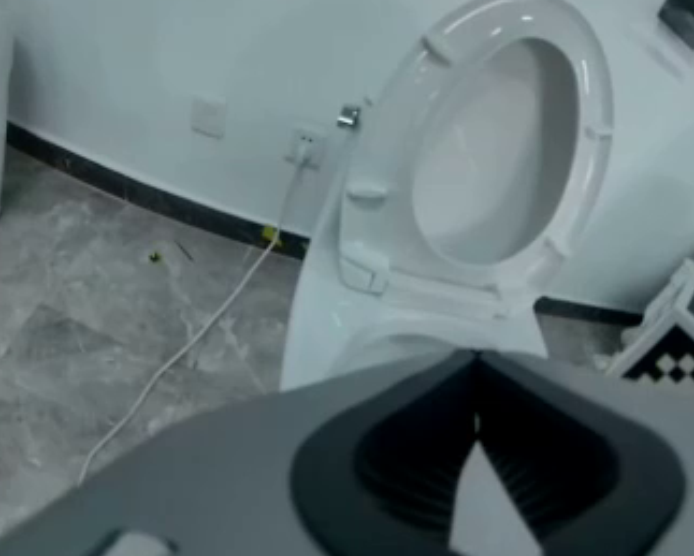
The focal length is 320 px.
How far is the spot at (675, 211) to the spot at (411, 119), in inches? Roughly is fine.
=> 43 inches
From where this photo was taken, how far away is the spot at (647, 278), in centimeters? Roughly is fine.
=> 92 centimeters
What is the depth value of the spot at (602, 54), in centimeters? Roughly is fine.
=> 26 centimeters
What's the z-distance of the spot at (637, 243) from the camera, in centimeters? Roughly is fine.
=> 82 centimeters
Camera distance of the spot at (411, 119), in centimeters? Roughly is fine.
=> 34 centimeters
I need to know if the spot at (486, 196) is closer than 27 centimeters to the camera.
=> No
